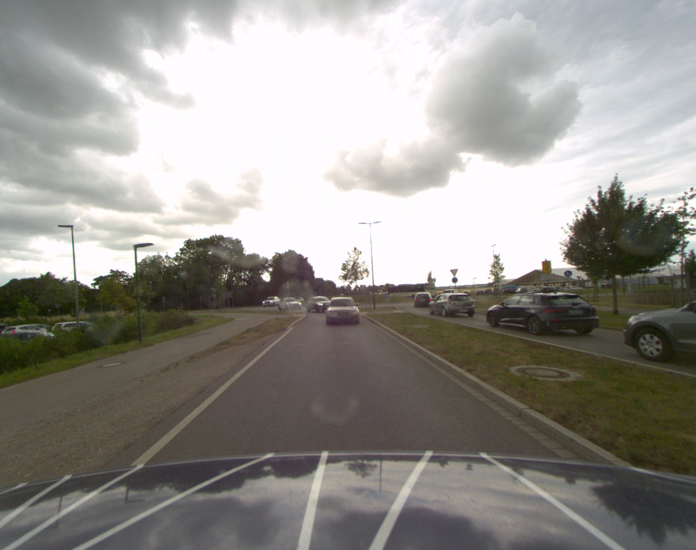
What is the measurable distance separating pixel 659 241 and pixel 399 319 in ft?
39.9

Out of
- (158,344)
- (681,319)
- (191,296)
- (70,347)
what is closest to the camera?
(681,319)

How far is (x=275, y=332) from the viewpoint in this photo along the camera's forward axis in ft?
45.5

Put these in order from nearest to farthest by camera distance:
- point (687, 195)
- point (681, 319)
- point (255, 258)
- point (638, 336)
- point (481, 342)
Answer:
point (681, 319)
point (638, 336)
point (481, 342)
point (687, 195)
point (255, 258)

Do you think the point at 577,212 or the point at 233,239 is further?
the point at 233,239

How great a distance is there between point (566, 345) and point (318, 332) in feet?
28.6

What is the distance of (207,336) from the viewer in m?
14.4

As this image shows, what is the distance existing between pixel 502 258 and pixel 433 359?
32.5 meters

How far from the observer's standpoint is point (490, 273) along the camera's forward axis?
36338 mm

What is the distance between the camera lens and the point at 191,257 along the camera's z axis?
208 feet

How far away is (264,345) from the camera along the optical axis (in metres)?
10.8

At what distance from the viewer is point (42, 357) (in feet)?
36.0

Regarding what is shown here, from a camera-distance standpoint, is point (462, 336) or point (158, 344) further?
point (158, 344)

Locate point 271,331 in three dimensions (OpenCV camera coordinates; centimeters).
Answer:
(-380, 273, 1452)

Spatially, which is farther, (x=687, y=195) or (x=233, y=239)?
(x=233, y=239)

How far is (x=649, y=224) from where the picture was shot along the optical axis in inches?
633

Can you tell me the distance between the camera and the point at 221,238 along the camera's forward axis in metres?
65.5

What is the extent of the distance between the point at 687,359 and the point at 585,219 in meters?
13.1

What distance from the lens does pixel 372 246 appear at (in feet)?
97.3

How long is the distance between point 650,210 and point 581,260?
11.4 feet

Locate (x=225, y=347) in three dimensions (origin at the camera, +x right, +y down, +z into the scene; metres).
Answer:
(-4.47, 2.60, 10.60)

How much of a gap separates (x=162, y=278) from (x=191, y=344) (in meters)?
73.6

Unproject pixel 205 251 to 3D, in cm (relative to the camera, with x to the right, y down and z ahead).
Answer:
(-3025, -496, 6298)
